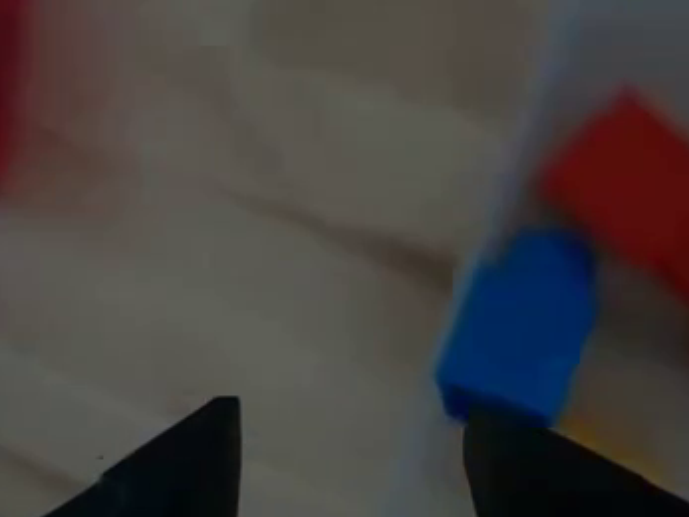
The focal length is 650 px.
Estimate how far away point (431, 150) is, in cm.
21.6
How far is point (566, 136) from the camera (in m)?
0.204
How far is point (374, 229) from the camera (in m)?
0.225
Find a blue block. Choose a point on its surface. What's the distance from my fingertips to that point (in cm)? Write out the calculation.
Where the fingertips would meet: at (364, 424), depth ~ 10.9 cm
Blue block: at (517, 329), depth ~ 17.2 cm
Ahead = object depth - fingertip depth = 17.2 - 10.9 = 6.3 cm
Right of the fingertips ~ 4.7 cm
Down from the fingertips ~ -1.4 cm
Total distance = sqrt(ahead**2 + right**2 + down**2) = sqrt(6.3**2 + 4.7**2 + (-1.4)**2) = 8.0 cm
